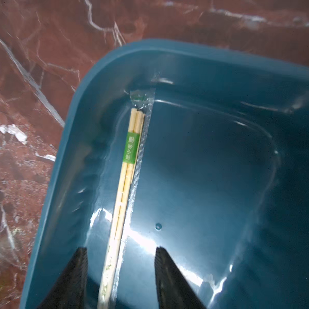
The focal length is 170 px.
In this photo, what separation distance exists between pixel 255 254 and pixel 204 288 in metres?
0.053

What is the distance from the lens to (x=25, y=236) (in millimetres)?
187

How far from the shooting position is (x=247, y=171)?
0.161 meters

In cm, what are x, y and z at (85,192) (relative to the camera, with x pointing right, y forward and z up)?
(-6.5, 15.2, -3.3)

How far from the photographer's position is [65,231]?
13.9 centimetres

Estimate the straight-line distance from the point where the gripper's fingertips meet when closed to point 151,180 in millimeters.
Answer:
80

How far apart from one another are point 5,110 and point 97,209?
6.37 inches

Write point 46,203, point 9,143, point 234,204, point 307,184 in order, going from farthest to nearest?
point 9,143
point 234,204
point 307,184
point 46,203

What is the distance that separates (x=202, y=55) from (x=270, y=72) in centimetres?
3.3

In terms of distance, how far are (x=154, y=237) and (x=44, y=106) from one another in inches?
6.93

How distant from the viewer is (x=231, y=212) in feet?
0.536

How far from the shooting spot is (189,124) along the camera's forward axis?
0.529 feet

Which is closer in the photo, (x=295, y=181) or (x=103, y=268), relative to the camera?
(x=295, y=181)

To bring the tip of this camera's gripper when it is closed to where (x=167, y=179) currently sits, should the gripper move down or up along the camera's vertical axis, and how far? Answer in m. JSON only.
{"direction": "up", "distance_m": 0.030}

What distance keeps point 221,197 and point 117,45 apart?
0.163m

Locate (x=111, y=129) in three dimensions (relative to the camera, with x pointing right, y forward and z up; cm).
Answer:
(-4.1, 15.7, 2.2)

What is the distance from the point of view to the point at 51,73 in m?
0.175

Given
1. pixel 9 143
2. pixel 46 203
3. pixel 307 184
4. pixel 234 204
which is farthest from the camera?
pixel 9 143

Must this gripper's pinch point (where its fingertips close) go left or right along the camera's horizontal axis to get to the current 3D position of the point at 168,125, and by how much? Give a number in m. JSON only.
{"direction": "right", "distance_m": 0.030}

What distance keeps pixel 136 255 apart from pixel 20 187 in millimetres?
156

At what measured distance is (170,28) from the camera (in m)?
0.163

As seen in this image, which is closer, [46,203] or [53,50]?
[46,203]

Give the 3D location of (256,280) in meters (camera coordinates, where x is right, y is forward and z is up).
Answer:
(0.076, 0.152, -0.091)

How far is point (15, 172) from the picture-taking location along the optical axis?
7.27 inches

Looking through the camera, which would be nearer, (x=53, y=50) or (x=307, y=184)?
(x=307, y=184)

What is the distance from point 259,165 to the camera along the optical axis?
16.0 centimetres

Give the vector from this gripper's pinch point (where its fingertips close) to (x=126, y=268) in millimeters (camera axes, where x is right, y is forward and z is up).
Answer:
(-10, 79, -56)
